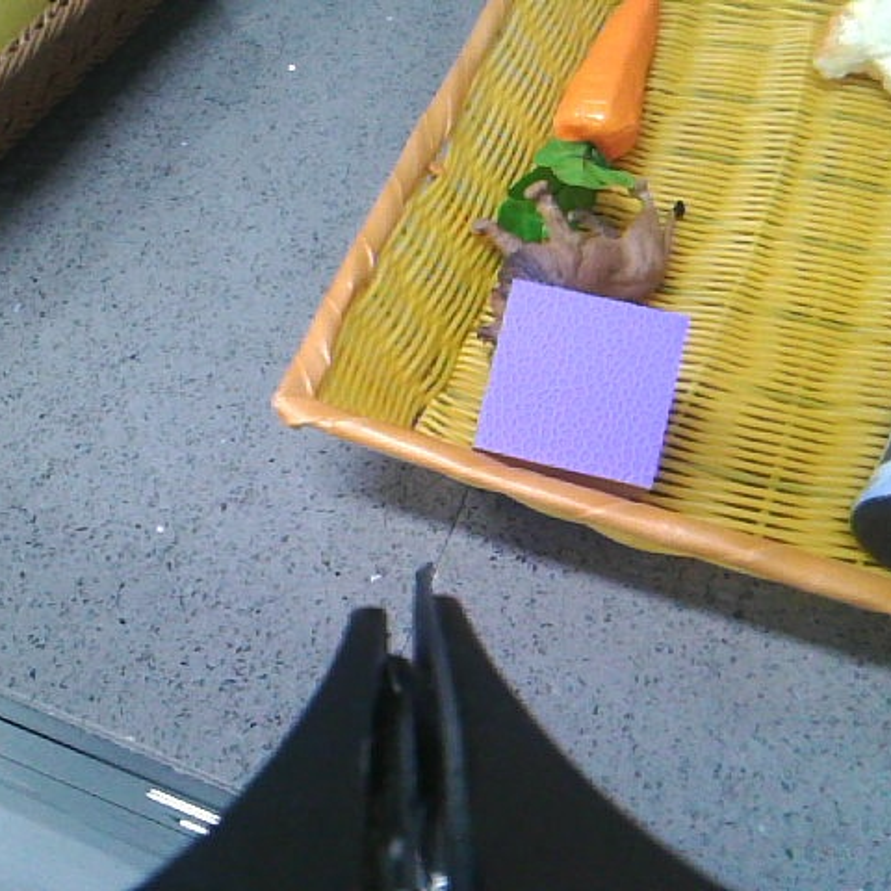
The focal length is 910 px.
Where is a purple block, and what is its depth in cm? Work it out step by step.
Location: (585, 366)
Opposite edges: (495, 364), (670, 403)
Apparent span = sqrt((670 - 495)^2 + (403 - 364)^2) = 179 px
True span ≈ 5.8 cm
Depth = focal length * true span / apparent span = 910 * 5.8 / 179 = 29.5 cm
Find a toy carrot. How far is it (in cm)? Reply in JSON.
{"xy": [602, 106], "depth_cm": 42.4}
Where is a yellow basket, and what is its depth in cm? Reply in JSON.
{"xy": [832, 258], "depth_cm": 41.8}
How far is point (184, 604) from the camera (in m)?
0.34
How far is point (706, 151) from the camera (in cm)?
45.8
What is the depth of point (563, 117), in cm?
43.1
